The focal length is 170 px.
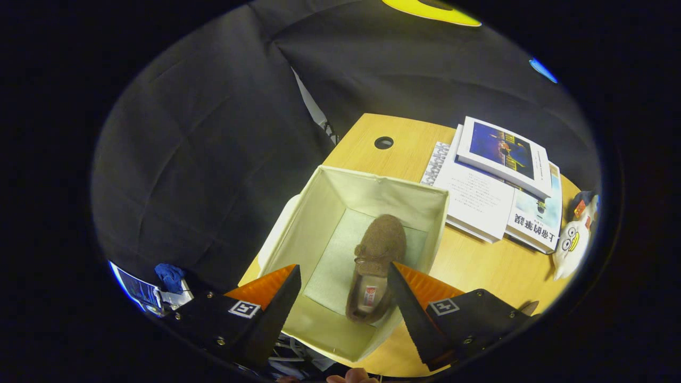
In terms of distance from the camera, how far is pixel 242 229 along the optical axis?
0.715 metres

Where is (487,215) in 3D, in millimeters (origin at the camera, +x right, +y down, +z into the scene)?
(241, 34, 227)

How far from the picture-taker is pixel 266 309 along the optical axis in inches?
2.73

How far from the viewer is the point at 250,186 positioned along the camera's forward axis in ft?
2.207

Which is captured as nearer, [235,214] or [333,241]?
[333,241]

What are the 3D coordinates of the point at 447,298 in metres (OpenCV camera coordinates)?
(0.056, 0.064, 0.069)

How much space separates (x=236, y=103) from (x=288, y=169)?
1.438ft

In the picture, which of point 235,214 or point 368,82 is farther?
point 235,214

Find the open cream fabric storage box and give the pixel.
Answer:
(341, 213)

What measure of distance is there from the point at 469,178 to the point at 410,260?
211mm

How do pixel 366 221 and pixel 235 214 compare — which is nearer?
pixel 366 221

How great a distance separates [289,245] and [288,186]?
0.651 metres

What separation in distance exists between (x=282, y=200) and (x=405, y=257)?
0.715 meters

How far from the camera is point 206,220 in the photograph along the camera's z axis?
542mm

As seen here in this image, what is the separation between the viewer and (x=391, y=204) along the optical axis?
0.274m

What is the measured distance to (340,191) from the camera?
1.041 feet

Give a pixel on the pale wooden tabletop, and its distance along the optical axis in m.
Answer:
[473, 255], 0.258 m

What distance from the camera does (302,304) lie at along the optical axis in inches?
10.41

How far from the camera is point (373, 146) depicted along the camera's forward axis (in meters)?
0.492
